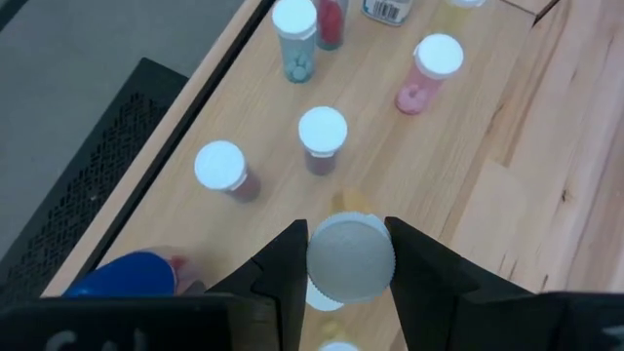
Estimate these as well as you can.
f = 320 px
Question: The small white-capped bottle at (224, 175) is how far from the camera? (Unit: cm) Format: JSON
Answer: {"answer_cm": 16.2}

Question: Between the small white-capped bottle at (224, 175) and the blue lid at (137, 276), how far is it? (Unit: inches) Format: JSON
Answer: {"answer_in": 2.4}

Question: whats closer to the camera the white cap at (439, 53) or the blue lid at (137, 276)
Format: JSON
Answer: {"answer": "blue lid"}

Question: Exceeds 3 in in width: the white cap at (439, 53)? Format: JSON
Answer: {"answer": false}

